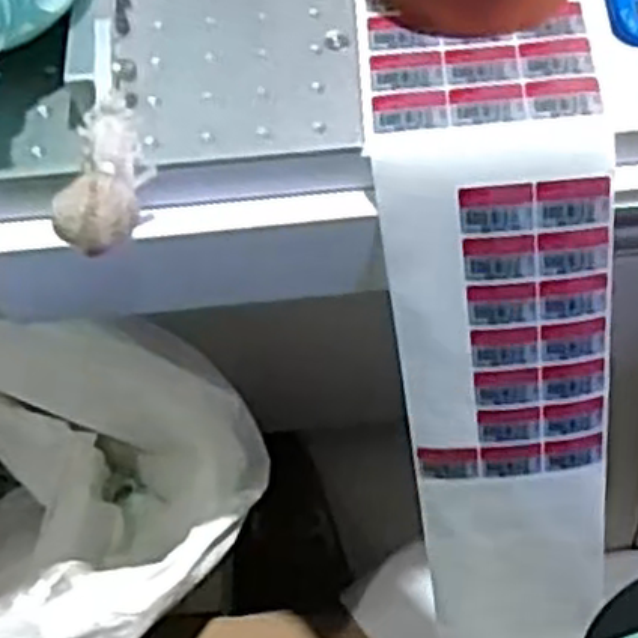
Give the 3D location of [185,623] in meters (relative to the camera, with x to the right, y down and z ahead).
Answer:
(-0.112, 0.264, 0.921)

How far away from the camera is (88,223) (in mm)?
444

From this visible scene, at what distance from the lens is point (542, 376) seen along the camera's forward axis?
531mm

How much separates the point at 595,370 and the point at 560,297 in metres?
0.05

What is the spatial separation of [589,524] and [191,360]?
320 millimetres

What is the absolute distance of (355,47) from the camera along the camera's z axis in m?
0.50

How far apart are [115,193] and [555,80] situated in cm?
20.4

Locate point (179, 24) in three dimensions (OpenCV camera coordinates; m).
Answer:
(-0.064, -0.141, 0.520)

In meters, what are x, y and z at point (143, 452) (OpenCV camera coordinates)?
(-0.157, 0.124, 0.993)

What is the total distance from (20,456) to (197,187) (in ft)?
1.95

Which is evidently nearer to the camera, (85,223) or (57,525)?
(85,223)

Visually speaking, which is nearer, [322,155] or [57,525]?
[322,155]

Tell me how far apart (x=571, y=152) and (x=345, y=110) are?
105mm

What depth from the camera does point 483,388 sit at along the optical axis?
540mm

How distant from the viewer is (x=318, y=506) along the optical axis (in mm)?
1109

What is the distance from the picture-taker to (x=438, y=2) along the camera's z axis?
19.60 inches

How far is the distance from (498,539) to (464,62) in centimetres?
28.3

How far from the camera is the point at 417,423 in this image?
0.56 metres

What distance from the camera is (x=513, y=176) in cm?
46.8

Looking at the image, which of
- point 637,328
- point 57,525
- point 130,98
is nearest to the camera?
point 130,98

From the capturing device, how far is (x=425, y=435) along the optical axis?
0.56m

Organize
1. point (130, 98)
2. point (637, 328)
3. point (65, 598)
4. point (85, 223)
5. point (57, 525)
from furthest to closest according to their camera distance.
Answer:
1. point (57, 525)
2. point (65, 598)
3. point (637, 328)
4. point (130, 98)
5. point (85, 223)

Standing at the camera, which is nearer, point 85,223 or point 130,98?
point 85,223
